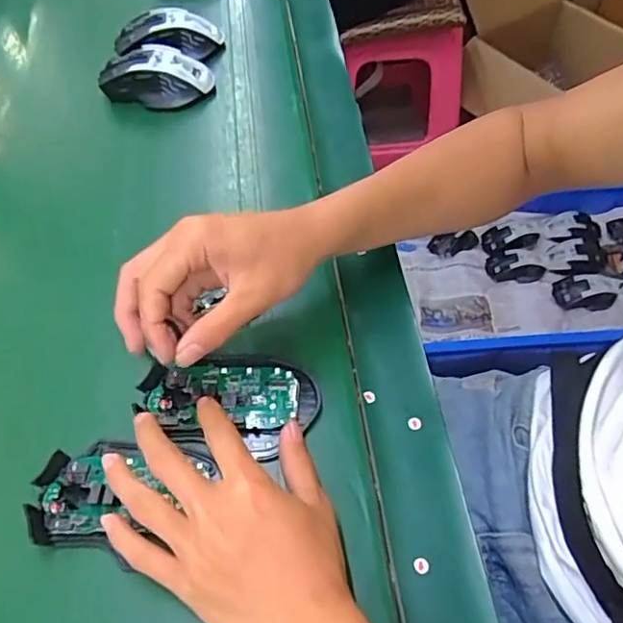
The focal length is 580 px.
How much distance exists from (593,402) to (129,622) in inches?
14.64

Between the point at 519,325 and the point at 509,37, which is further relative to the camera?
the point at 509,37

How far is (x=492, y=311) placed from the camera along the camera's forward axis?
108.1cm

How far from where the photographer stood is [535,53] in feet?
4.99

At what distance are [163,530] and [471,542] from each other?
0.17 metres

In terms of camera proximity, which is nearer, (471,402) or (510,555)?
(510,555)

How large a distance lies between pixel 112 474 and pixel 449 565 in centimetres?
19.9

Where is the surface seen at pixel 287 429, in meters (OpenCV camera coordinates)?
(-0.014, 0.073, 0.360)

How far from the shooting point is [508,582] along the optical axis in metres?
0.46

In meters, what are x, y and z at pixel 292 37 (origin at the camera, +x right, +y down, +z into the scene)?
(-0.021, -0.311, 0.670)

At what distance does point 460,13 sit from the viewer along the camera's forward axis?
1.13m

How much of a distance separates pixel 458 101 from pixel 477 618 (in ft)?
4.11

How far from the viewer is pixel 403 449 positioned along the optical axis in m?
0.36

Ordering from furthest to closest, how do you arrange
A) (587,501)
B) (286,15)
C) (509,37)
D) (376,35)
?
(509,37) > (376,35) > (286,15) > (587,501)

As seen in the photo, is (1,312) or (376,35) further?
(376,35)

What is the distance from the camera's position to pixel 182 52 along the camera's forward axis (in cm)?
61.4

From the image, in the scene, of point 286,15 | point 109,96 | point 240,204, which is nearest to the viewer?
point 240,204

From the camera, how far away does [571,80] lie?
1.55 metres

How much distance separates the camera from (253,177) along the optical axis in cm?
52.6

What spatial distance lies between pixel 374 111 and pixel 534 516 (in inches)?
59.13

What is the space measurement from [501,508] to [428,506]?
0.503 feet

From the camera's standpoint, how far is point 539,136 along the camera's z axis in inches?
16.68

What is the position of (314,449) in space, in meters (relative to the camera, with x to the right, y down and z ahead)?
(0.002, 0.095, 0.403)
